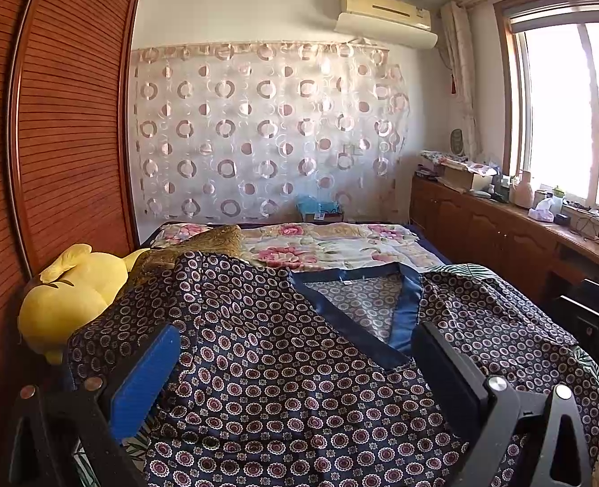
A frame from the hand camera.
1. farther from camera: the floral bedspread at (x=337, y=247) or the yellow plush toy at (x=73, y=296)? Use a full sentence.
Ranking the floral bedspread at (x=337, y=247) and the yellow plush toy at (x=73, y=296) by depth, the farther comes out as the floral bedspread.
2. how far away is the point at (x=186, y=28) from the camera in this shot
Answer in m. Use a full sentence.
The point at (x=186, y=28) has a depth from the camera of 1.579m.
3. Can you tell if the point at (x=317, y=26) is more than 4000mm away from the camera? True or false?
false
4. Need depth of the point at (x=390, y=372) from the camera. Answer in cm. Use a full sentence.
The distance between the lens and the point at (x=390, y=372) is 27.8cm.
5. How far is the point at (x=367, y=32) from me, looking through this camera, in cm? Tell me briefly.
The camera is separated from the point at (x=367, y=32) by 169.7cm.
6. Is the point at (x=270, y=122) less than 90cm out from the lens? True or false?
false
